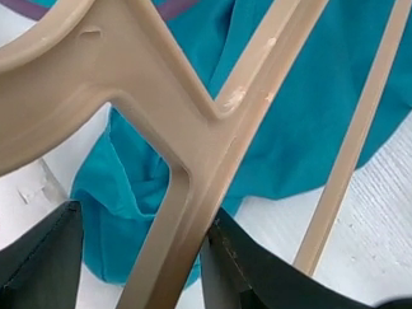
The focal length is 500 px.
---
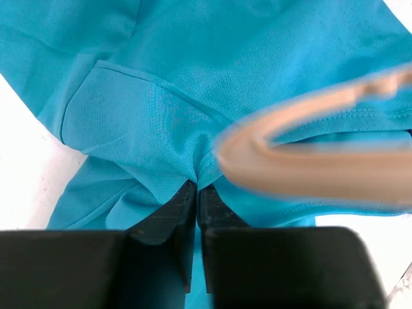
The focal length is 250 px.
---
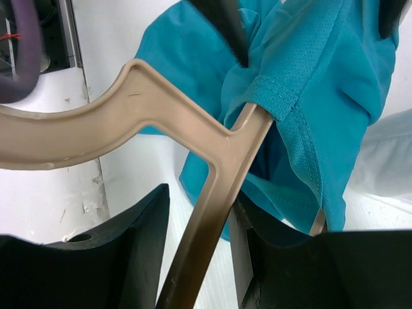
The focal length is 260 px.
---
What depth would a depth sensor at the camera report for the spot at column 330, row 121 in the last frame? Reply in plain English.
Looking through the camera, the spot at column 330, row 121 in the last frame is about 15.3 centimetres away.
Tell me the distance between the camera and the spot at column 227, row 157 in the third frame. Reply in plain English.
From the look of it, the spot at column 227, row 157 in the third frame is 11.0 centimetres from the camera.
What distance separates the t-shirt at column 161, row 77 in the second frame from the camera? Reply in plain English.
Looking through the camera, the t-shirt at column 161, row 77 in the second frame is about 14.8 centimetres away.
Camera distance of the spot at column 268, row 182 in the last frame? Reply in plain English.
The spot at column 268, row 182 in the last frame has a depth from the camera of 18.0 centimetres.
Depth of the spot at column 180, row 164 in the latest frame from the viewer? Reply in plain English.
The spot at column 180, row 164 in the latest frame has a depth from the camera of 33.7 centimetres.
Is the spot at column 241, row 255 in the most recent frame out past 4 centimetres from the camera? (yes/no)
Yes
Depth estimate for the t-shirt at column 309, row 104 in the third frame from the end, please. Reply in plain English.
Along the camera's viewing axis, the t-shirt at column 309, row 104 in the third frame from the end is 33.6 centimetres out.
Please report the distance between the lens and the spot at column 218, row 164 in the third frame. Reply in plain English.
The distance from the camera to the spot at column 218, row 164 in the third frame is 10.8 centimetres.
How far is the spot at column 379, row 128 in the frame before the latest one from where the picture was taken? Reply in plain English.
The distance between the lens and the spot at column 379, row 128 in the frame before the latest one is 15.4 centimetres.
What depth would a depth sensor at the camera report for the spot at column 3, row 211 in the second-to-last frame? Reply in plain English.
The camera's distance to the spot at column 3, row 211 in the second-to-last frame comes out to 21.2 centimetres.
